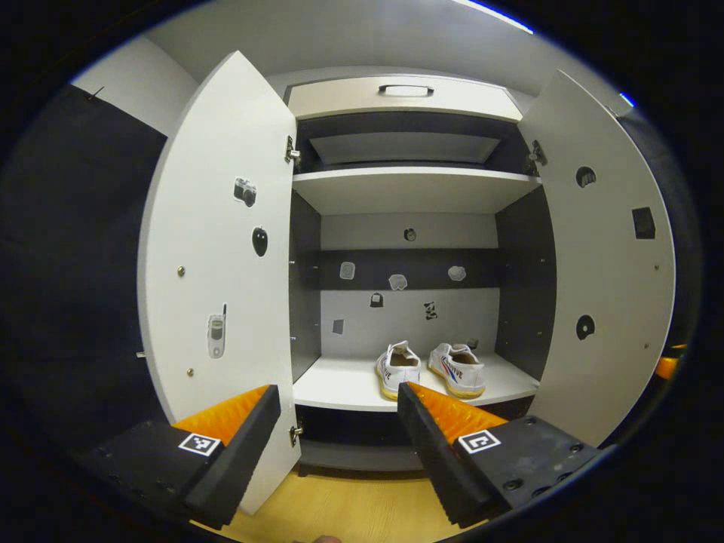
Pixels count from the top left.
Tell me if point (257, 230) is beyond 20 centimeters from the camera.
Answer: Yes
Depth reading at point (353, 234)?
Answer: About 63.8 centimeters
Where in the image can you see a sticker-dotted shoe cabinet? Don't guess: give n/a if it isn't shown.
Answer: (408, 189)
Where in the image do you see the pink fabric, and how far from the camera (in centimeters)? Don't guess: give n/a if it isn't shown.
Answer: n/a
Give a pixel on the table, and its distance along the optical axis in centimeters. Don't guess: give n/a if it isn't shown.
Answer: n/a
